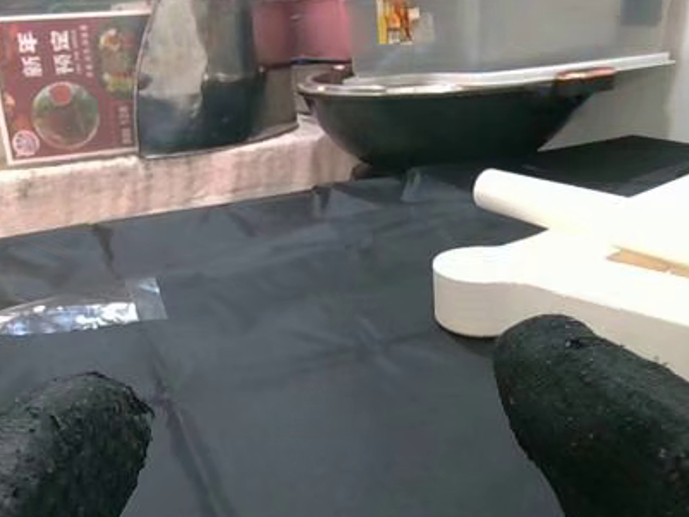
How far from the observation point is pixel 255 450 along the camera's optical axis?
293mm

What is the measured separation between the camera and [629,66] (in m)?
0.79

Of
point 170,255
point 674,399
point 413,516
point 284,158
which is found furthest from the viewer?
point 284,158

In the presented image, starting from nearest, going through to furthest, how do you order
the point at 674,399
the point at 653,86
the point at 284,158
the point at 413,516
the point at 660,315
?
1. the point at 674,399
2. the point at 413,516
3. the point at 660,315
4. the point at 653,86
5. the point at 284,158

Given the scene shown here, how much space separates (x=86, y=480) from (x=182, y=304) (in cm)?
37.7

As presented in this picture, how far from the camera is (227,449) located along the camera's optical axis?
0.29 meters

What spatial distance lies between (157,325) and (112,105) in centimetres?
66.0

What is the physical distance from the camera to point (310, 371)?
0.36m

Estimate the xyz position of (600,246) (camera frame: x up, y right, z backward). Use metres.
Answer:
(0.006, 0.145, -0.414)

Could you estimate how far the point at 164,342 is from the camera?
0.40 metres

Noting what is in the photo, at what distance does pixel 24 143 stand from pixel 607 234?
2.705 ft

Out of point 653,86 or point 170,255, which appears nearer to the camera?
point 170,255

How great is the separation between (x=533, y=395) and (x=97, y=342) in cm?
34.8

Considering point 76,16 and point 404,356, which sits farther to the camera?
point 76,16

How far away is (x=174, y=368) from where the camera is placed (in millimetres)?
365

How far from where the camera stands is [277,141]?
108.6 centimetres

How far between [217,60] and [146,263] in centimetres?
58.3

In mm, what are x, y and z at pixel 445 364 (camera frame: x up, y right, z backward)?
(-55, 51, -361)

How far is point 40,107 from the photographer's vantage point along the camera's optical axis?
96.1 centimetres

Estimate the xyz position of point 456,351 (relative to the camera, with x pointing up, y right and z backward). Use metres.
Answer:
(-0.050, 0.059, -0.376)

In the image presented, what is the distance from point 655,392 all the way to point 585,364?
0.038 feet

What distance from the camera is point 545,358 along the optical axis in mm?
94

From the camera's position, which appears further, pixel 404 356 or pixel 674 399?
pixel 404 356
